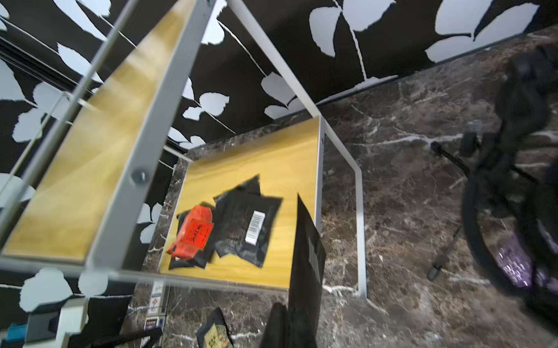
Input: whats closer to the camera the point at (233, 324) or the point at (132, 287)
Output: The point at (233, 324)
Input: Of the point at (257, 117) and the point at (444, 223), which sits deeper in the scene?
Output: The point at (257, 117)
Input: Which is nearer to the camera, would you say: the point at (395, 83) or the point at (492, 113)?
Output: The point at (492, 113)
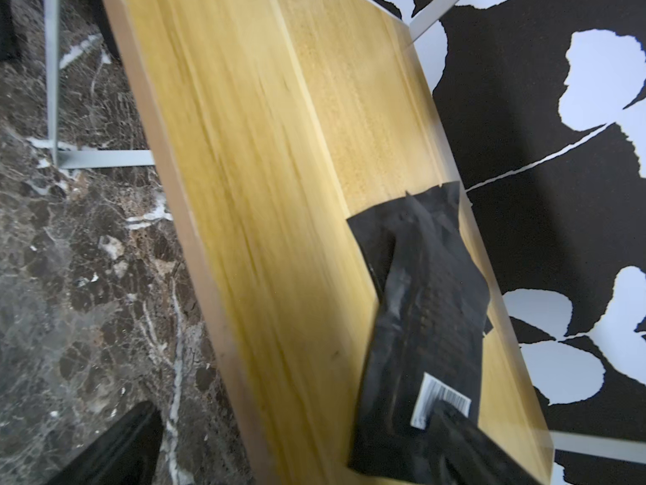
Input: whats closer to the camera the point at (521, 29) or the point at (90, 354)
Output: The point at (90, 354)
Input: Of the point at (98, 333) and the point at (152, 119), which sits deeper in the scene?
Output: The point at (98, 333)
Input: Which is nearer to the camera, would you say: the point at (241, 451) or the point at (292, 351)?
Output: The point at (292, 351)
